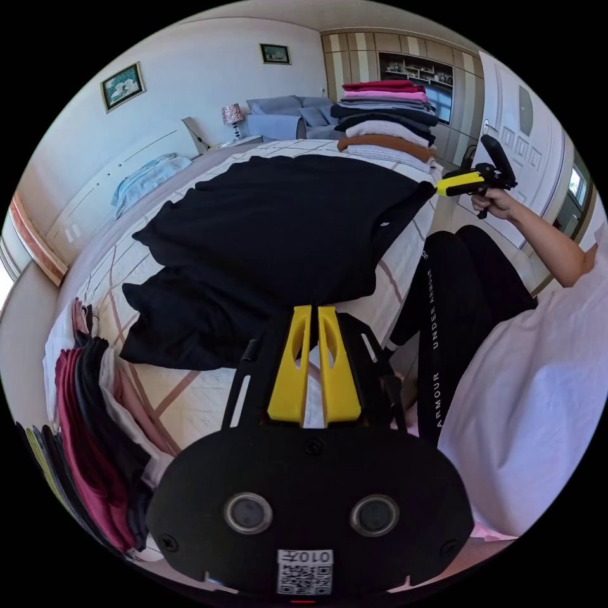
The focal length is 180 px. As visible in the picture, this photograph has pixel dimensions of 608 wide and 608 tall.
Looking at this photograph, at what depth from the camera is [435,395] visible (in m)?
0.227

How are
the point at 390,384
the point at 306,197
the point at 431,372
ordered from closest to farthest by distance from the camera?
1. the point at 390,384
2. the point at 431,372
3. the point at 306,197

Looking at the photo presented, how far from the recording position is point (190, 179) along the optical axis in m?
0.678

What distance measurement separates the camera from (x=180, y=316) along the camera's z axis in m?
0.208

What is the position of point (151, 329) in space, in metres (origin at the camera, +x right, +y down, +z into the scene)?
(-0.224, 0.027, 0.199)

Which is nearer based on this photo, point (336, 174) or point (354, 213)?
point (354, 213)

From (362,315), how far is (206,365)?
202mm

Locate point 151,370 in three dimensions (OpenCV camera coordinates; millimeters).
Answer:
(-216, 83, 183)

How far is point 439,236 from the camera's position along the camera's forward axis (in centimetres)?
36.6

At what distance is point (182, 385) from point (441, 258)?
21.12 inches

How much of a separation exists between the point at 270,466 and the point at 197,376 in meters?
0.184

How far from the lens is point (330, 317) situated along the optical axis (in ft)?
0.363

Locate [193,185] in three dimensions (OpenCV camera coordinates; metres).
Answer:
(-0.504, -0.558, 0.581)

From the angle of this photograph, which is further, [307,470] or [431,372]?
[431,372]

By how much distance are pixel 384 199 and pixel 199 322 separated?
41.0 centimetres

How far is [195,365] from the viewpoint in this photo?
0.593 ft

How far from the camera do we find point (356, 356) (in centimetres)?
8.3

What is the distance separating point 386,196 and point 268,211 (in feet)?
0.845

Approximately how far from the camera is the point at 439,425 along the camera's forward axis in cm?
19.2

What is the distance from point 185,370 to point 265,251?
204mm

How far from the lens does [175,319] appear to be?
0.207 metres

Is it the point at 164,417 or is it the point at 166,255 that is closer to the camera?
the point at 164,417

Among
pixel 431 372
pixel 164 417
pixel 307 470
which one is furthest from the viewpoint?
pixel 431 372
